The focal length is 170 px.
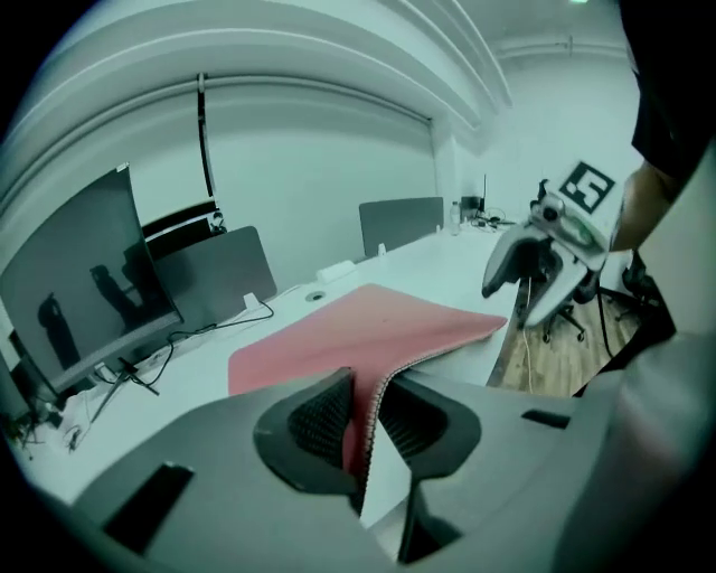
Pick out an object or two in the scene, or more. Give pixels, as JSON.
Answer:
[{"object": "mat", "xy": [369, 326]}]

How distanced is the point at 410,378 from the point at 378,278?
51.1 cm

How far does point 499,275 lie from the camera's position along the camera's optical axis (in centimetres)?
16.8

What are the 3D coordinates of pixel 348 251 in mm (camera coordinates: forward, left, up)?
(1014, 68, 208)

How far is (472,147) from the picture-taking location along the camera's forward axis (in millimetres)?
1470

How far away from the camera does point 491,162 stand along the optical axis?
5.032ft

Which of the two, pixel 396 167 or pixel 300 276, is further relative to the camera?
pixel 396 167

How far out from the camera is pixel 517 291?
373 millimetres

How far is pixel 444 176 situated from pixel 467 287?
4.870 ft

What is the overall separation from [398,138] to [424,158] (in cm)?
37.4

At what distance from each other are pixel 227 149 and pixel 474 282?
1079 millimetres

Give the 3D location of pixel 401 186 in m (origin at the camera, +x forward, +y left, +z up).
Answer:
(1.160, -0.314, 0.753)

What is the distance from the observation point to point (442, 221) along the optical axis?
114.8 centimetres

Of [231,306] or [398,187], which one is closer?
[231,306]

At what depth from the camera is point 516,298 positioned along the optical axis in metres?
0.353

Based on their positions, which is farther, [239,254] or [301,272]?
[301,272]

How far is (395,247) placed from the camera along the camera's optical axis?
2.877 feet

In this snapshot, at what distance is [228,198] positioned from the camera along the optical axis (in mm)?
567
